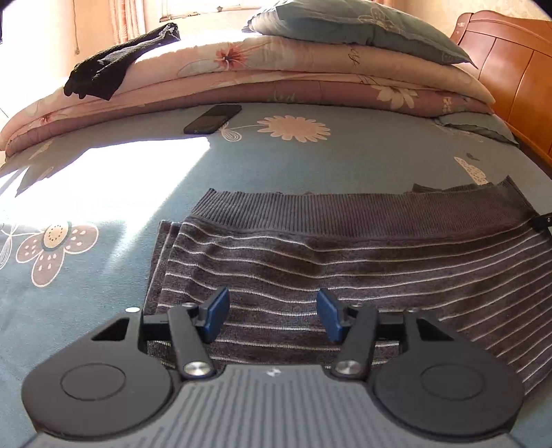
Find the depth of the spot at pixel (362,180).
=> 35.9 cm
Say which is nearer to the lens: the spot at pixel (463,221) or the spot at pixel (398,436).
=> the spot at pixel (398,436)
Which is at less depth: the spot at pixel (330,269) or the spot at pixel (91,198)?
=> the spot at pixel (330,269)
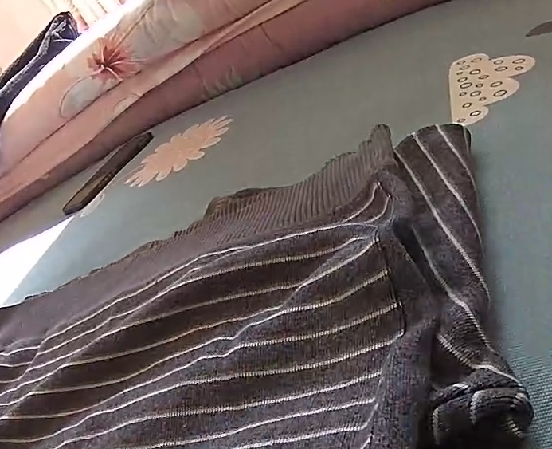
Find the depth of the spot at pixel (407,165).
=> 33.0 cm
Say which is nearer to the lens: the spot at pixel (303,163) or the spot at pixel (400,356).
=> the spot at pixel (400,356)
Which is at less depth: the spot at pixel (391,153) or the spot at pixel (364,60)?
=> the spot at pixel (391,153)
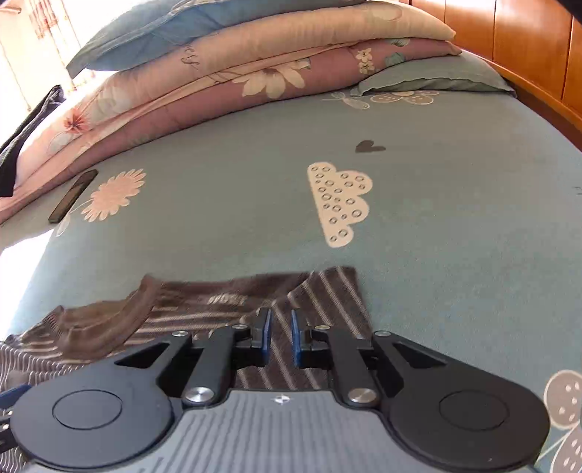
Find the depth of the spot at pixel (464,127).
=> 35.8 cm
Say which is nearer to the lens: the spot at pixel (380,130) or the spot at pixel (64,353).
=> the spot at pixel (64,353)
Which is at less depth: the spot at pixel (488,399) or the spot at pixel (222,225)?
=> the spot at pixel (488,399)
